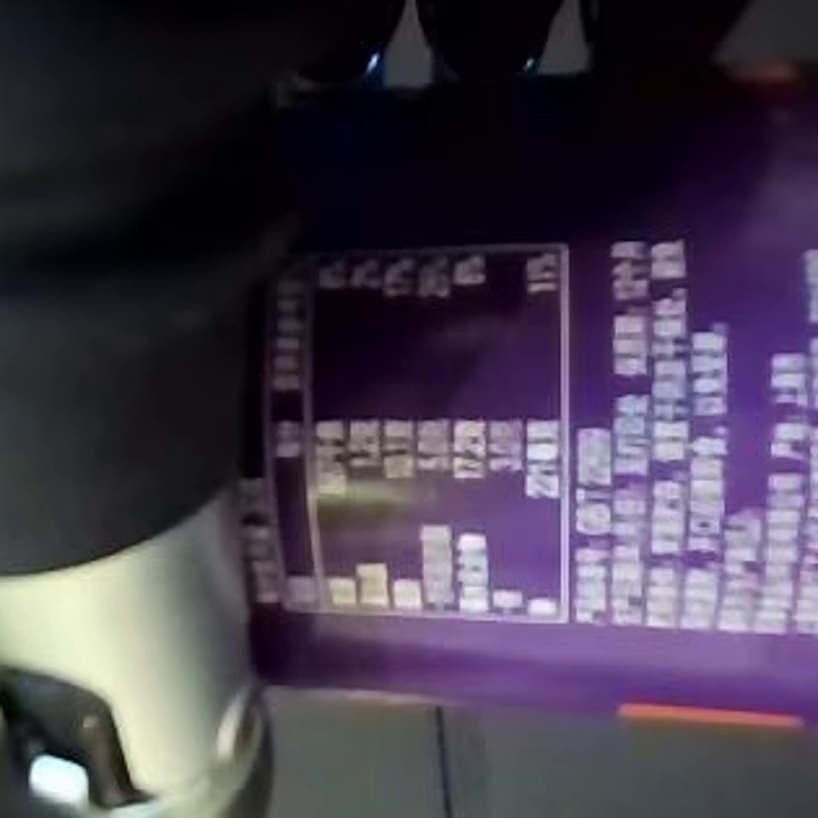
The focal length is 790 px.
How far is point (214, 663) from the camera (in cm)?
7.3
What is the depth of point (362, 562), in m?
0.079
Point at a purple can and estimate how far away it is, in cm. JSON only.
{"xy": [762, 403], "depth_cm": 6.9}
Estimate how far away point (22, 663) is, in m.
0.069
